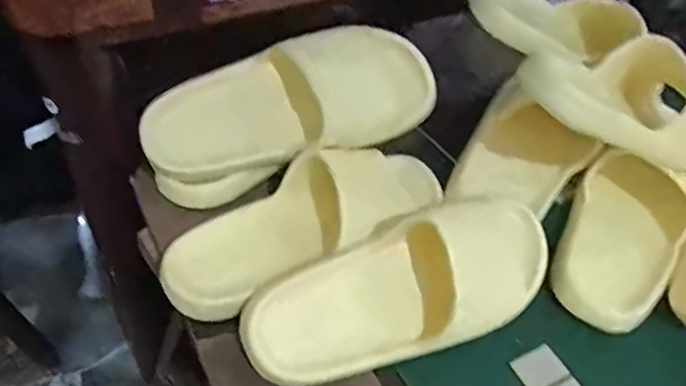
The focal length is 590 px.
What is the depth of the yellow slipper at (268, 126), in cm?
51.0
